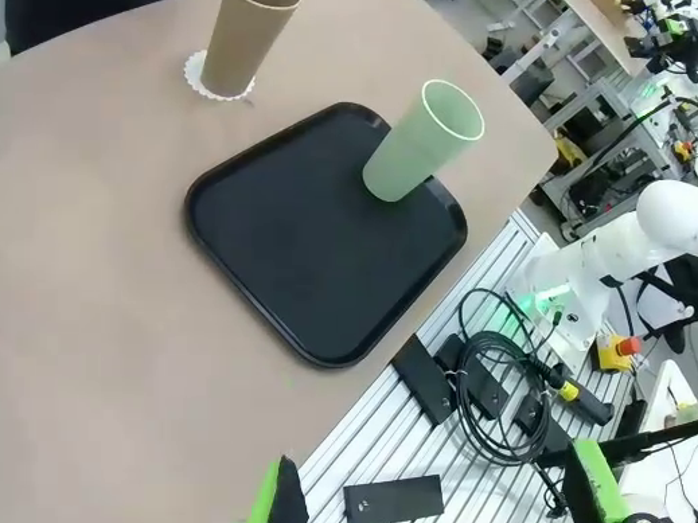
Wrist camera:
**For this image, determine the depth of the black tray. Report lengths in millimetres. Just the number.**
554

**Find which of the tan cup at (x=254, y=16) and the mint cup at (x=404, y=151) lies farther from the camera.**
mint cup

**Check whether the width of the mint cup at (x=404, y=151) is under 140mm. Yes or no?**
yes

